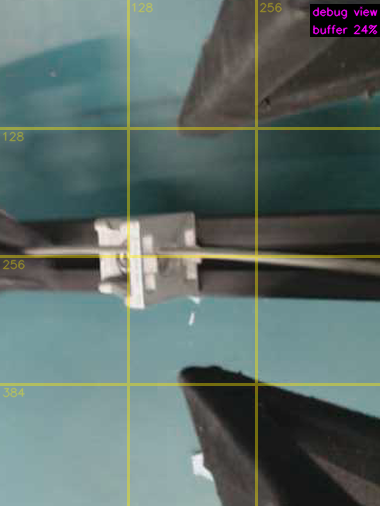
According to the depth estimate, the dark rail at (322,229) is 17.4 cm from the camera.
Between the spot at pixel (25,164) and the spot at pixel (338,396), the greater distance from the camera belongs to the spot at pixel (25,164).
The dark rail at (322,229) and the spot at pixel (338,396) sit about 6.2 cm from each other.
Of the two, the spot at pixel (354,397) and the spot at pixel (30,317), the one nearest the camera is the spot at pixel (354,397).
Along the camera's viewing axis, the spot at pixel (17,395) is 26.8 cm out.
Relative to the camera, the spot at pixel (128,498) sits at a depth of 25.0 cm.
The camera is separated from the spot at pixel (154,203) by 23.6 cm.
